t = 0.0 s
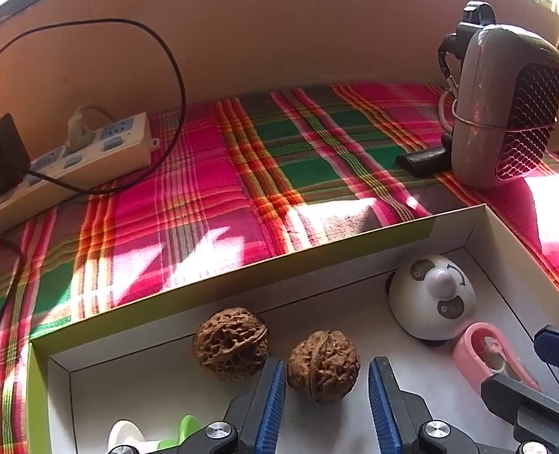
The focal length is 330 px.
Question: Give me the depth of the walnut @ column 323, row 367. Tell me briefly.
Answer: Maybe 4.3 inches.

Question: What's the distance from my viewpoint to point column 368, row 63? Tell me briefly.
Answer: Roughly 15.1 inches from the viewpoint.

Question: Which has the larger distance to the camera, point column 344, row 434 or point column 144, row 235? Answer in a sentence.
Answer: I'd go with point column 144, row 235.

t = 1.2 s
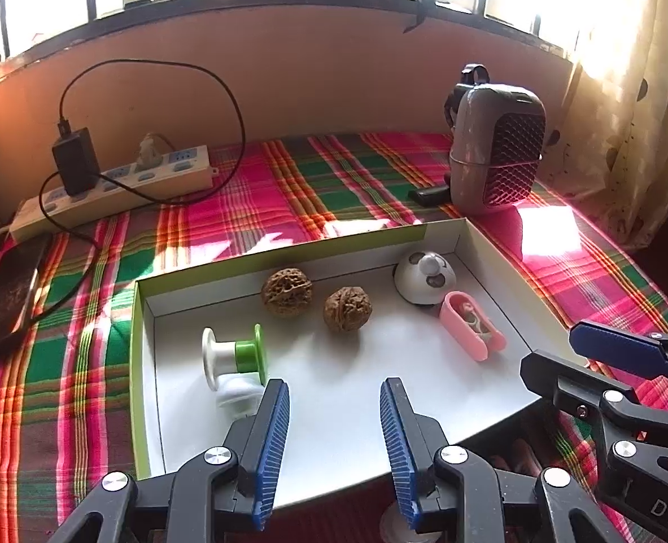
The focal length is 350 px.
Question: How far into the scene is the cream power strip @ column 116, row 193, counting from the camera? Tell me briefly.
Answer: Depth: 12.0 inches.

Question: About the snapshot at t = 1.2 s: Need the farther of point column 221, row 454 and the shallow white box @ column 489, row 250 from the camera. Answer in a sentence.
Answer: It would be the shallow white box @ column 489, row 250.

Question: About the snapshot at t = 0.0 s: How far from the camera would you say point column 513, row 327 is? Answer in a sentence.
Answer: That's 5.3 inches.

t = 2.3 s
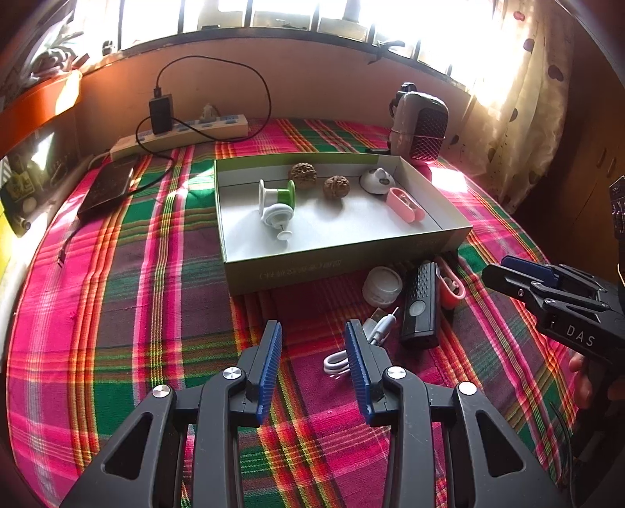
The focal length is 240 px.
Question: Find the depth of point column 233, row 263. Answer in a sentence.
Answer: The camera is 5.3 inches from point column 233, row 263.

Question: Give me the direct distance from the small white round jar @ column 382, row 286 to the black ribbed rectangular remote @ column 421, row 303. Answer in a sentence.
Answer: They're about 1.2 inches apart.

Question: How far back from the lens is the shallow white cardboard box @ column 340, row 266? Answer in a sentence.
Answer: Its depth is about 6.9 inches.

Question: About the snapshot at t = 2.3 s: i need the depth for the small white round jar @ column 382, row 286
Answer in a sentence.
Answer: It's about 6.4 inches away.

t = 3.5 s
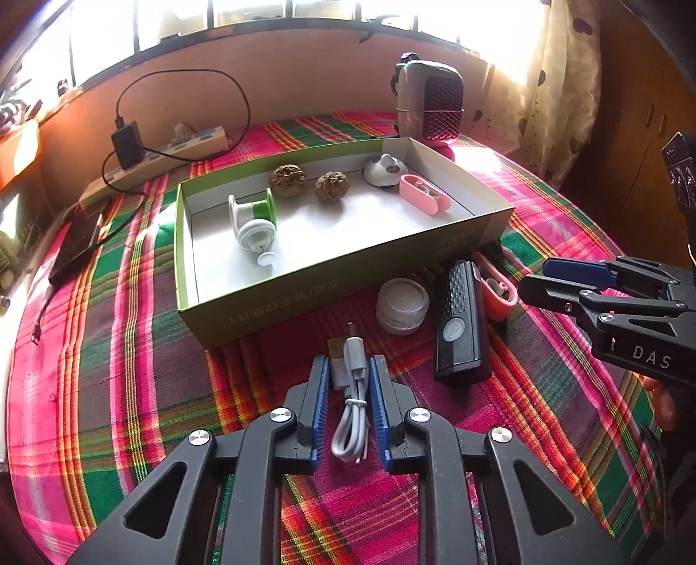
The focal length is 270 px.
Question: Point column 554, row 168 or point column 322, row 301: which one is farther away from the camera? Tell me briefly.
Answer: point column 554, row 168

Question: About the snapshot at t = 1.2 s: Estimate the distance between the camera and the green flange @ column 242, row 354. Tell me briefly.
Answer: About 6.5 inches from the camera.

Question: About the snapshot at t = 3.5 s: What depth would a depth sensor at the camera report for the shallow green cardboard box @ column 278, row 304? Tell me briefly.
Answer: Approximately 5.1 inches.

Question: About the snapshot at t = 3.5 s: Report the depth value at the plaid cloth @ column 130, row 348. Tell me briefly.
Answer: Approximately 4.9 inches.

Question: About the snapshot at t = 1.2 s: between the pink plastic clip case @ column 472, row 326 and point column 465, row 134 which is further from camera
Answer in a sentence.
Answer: I think point column 465, row 134.

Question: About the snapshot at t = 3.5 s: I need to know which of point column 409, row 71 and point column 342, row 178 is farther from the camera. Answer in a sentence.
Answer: That would be point column 409, row 71.

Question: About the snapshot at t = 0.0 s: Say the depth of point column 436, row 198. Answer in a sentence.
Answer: Point column 436, row 198 sits about 8.5 inches away.

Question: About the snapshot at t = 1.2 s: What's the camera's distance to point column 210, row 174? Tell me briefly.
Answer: 13.4 inches, roughly.

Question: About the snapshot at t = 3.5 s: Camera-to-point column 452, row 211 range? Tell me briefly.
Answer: Looks like 8.7 inches.

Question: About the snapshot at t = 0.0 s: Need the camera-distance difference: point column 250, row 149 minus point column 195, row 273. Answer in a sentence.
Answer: Point column 250, row 149 is farther by 3.9 inches.

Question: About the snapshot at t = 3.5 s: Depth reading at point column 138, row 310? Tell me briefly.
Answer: Somewhere near 5.7 inches.

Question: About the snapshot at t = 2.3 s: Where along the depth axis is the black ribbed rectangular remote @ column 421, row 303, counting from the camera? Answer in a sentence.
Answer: It's about 6.0 inches away.

